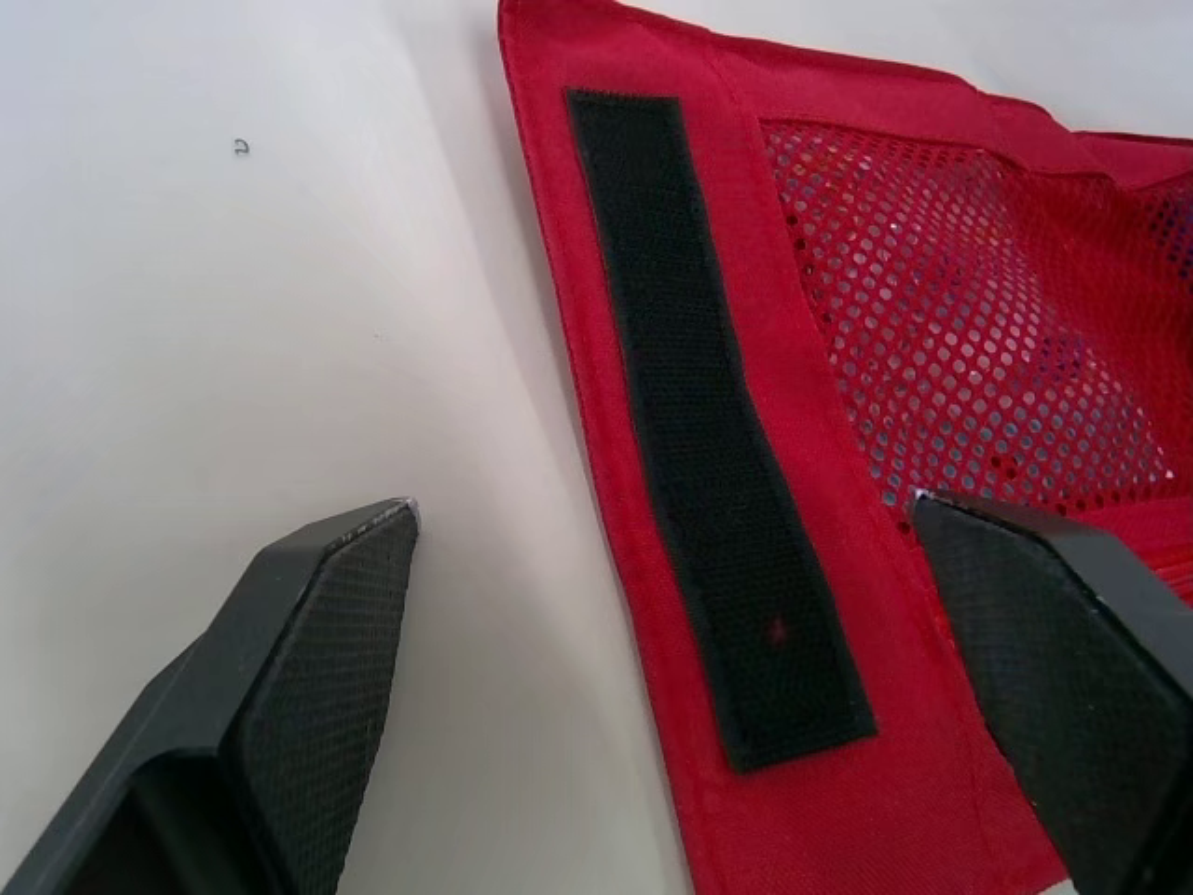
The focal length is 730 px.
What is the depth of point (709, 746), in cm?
9.7
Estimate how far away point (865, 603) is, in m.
0.11
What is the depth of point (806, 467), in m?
0.12
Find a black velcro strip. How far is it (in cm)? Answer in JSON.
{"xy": [711, 521], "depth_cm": 10.9}
